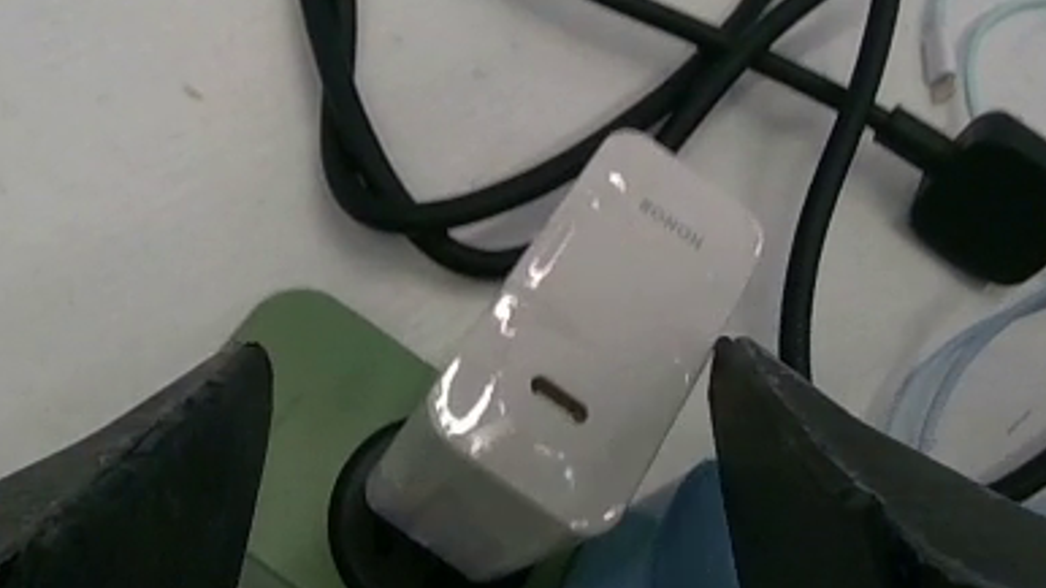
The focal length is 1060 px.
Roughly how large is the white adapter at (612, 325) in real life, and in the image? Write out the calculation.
Physical span ~ 7.2 cm
Edges: (448, 561), (710, 185)
Apparent span = sqrt((710 - 448)**2 + (561 - 185)**2) = 458 px
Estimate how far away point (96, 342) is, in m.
0.204
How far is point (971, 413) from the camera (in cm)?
25.4
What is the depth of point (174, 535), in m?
0.108
